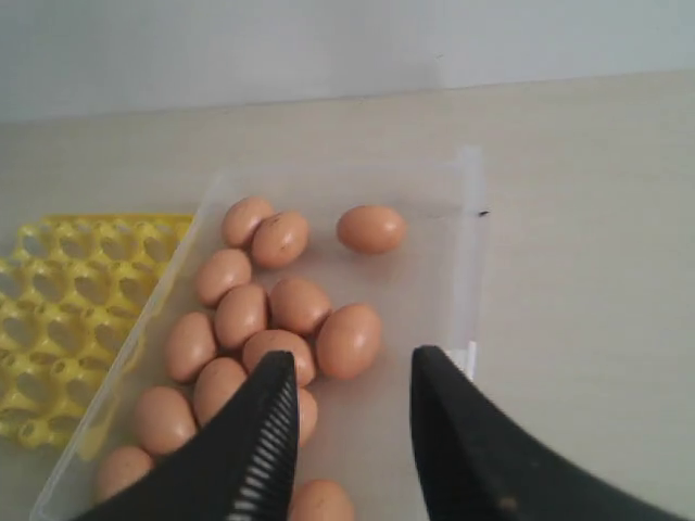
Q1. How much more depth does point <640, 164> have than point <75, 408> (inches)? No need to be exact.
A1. 3

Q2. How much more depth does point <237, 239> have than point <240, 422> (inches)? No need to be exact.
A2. 15

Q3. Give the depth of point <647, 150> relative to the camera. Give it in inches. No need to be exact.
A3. 19

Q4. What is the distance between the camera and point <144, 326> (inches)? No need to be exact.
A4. 16

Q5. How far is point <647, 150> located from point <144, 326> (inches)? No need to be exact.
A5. 18

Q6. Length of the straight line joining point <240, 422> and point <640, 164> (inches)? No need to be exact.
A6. 19

